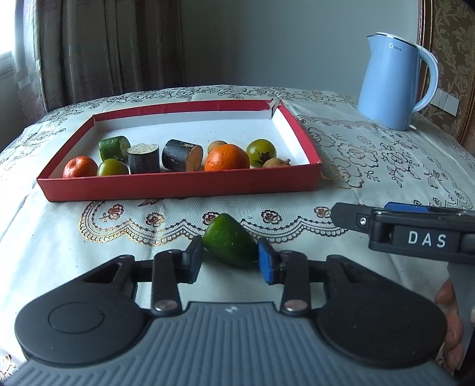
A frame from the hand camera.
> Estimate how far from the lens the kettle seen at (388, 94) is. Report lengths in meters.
0.38 m
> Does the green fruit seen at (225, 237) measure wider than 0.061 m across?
no
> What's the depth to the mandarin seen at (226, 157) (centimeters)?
20 cm
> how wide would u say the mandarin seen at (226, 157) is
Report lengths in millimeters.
24 mm
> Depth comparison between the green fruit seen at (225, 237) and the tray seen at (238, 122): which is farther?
the tray
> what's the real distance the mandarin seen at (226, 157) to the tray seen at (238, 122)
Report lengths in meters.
0.16 m
